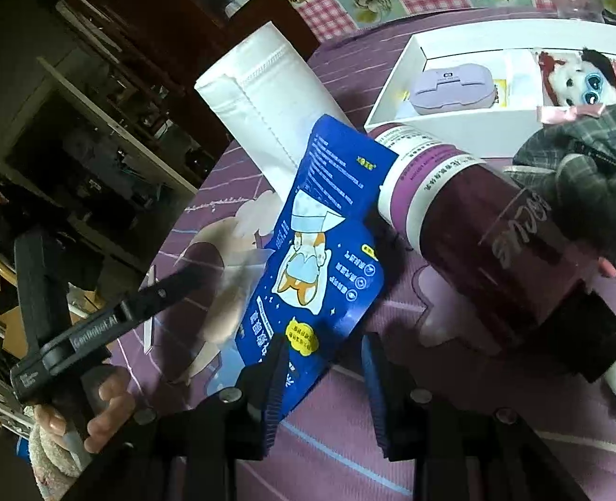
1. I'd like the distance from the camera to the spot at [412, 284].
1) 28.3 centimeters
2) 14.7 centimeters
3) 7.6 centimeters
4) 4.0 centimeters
2
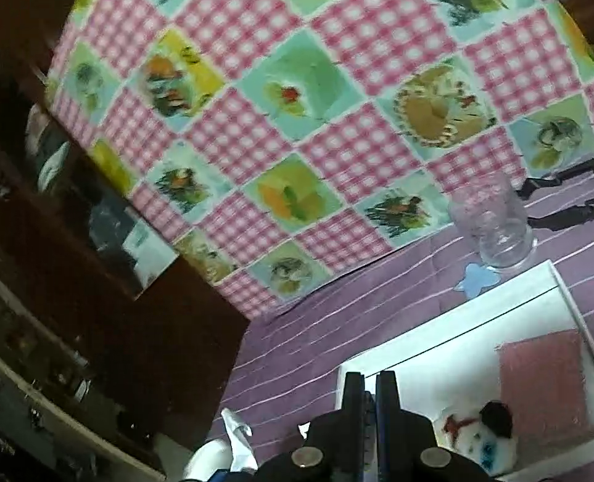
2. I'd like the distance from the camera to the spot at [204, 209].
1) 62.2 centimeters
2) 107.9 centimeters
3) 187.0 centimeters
1
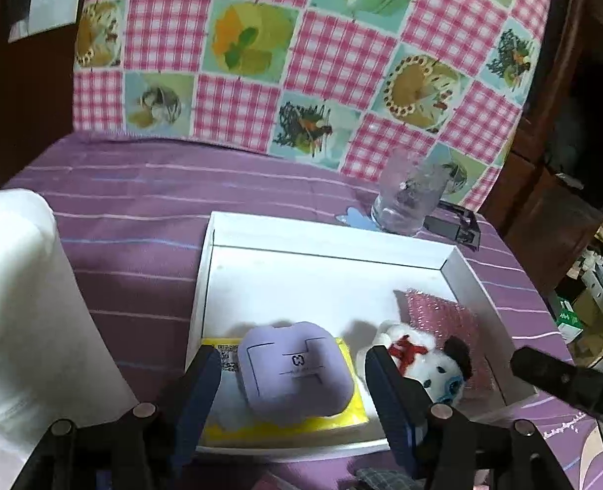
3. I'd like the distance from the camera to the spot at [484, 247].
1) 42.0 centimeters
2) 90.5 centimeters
1
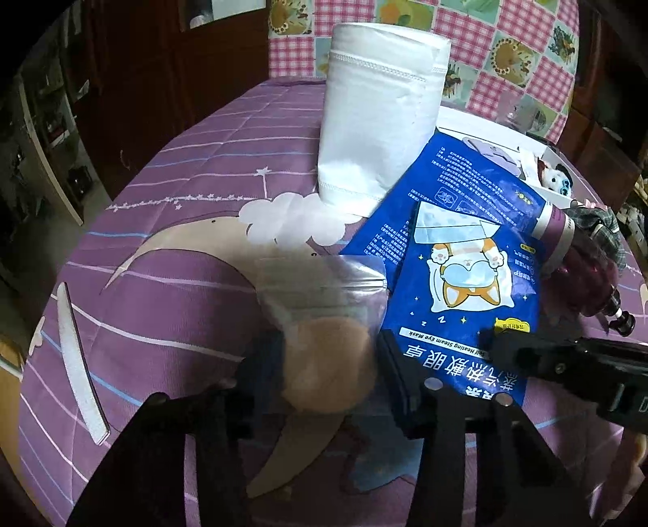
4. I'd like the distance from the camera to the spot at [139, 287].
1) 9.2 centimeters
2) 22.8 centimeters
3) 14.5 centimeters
3
